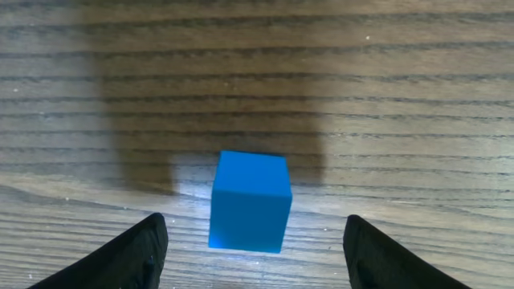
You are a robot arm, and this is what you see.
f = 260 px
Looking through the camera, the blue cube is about 8.6 cm away.
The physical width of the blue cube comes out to 2.6 cm.
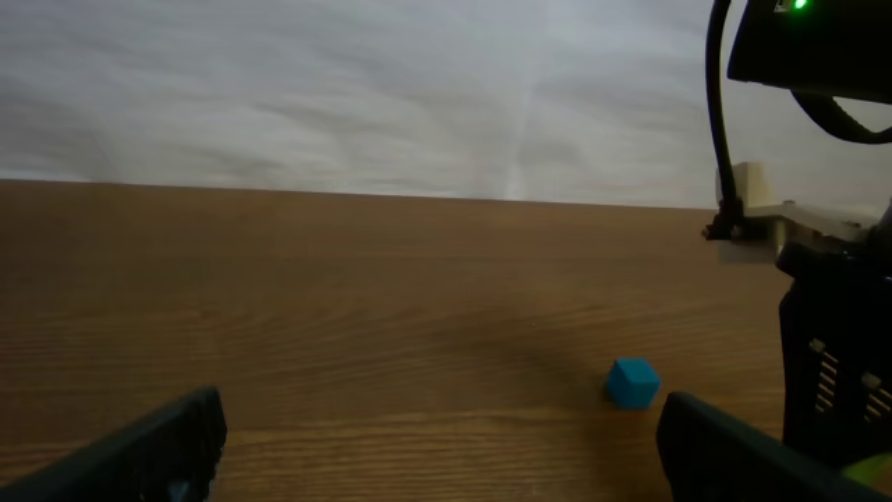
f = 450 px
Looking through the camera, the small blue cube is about 33.7 cm away.
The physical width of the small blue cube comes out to 3.7 cm.
